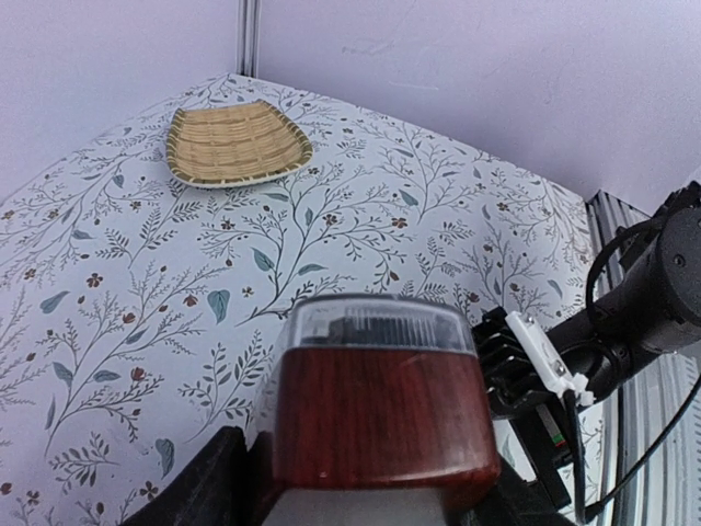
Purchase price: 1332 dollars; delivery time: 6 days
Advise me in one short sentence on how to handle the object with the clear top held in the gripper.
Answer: Grip it gently around its solid body and avoid pressing on the clear top.
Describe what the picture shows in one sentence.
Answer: A gripper holds a glossy dark red object with a clear top above a floral-patterned surface, with a shallow woven basket further back and part of a black robot arm on the right.
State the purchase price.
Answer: 1332 dollars
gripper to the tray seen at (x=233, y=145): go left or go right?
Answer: left
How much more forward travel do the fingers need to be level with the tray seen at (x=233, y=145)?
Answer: 0.405 m
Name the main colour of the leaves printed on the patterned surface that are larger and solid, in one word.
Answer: Teal
